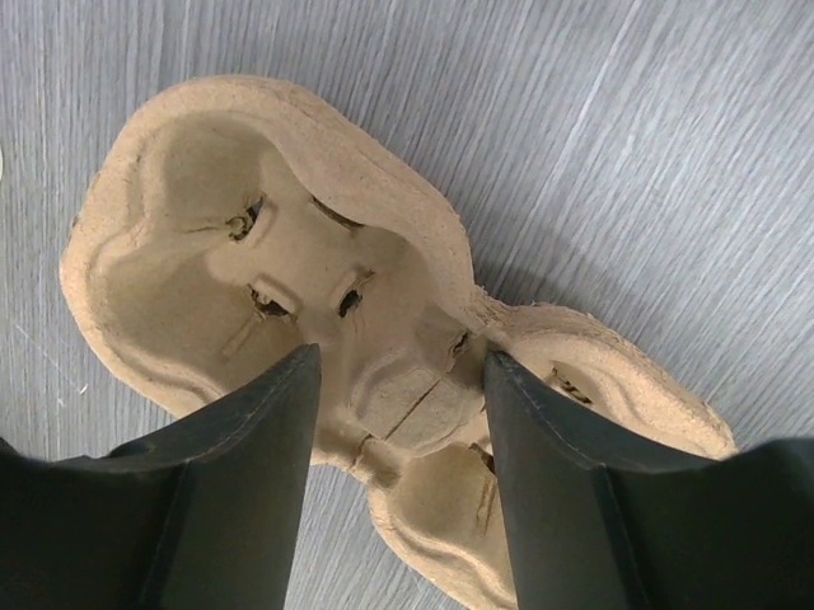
Q1. Compute the distance along the gripper's forward axis from the finger tips to the tan pulp cup carrier seen at (x=247, y=228). A rough figure will do. Answer in a sentence.
A1. The approach depth from the fingertips to the tan pulp cup carrier seen at (x=247, y=228) is about 5 cm.

Q2. Is the tan pulp cup carrier seen at (x=247, y=228) to your left, gripper-wise? True or false?
A2. true

